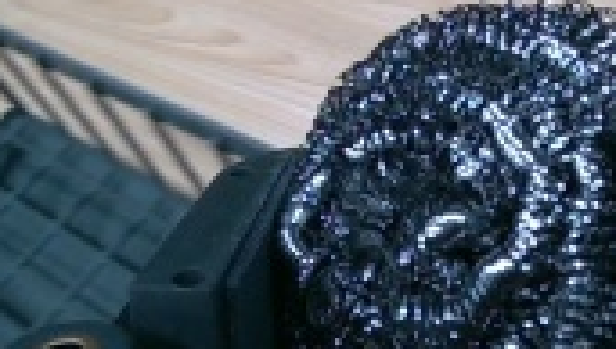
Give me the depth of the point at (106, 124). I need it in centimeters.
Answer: 39.2 centimetres.
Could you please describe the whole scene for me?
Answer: A shiny, curly metal scouring ball fills the right side of the view, next to a dark gripper part. To the left is a dark plastic basket with a grid-patterned bottom and slatted side. Behind them is a light surface with a wood-grain pattern.
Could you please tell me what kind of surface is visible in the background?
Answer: It is a light surface with a wood-grain pattern.
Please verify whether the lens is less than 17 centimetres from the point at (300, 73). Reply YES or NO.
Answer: NO.
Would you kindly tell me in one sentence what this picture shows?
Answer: It is a close-up of a silvery metal scouring ball beside a dark gripper part, with a dark slatted basket on the left.
